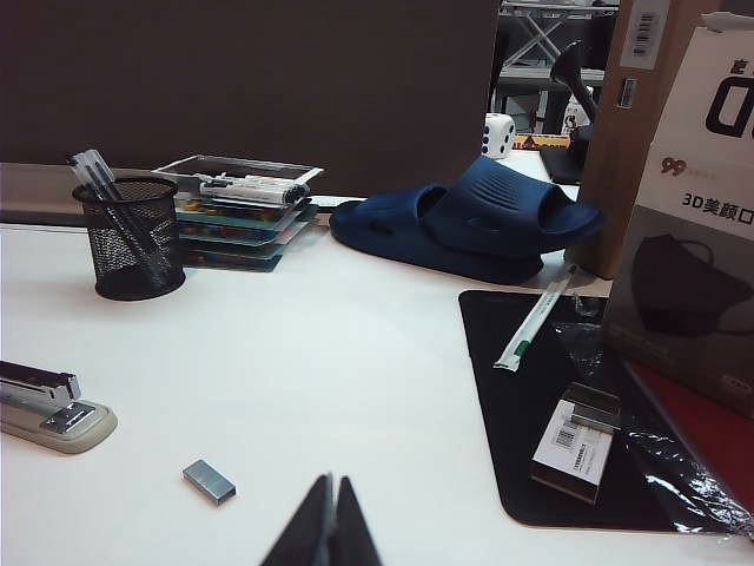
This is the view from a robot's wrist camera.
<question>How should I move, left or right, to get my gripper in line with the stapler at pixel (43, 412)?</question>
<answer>To center on the stapler at pixel (43, 412), the arm must translate left.</answer>
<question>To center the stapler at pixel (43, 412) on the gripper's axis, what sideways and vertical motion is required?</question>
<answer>To line the gripper up with the stapler at pixel (43, 412) in its own frame, it should move 20.9 cm left and 16.5 cm down.</answer>
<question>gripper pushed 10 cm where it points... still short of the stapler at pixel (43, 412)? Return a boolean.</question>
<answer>True</answer>
